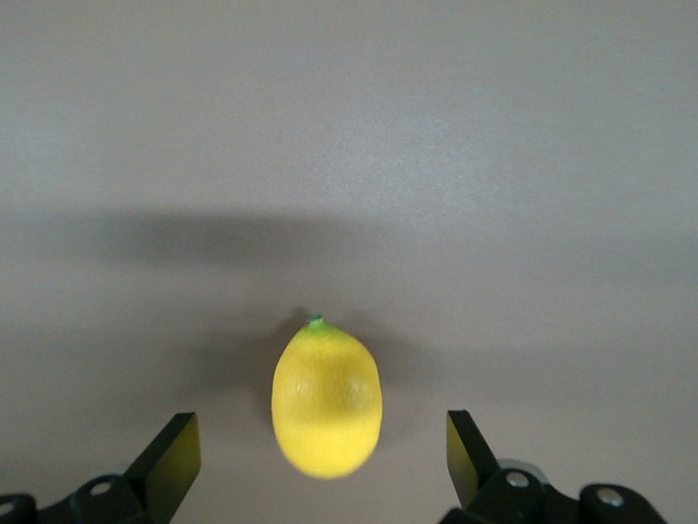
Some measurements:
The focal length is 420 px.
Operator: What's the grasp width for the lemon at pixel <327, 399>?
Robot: 2.3 inches
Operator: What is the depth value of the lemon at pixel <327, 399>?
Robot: 8.0 inches
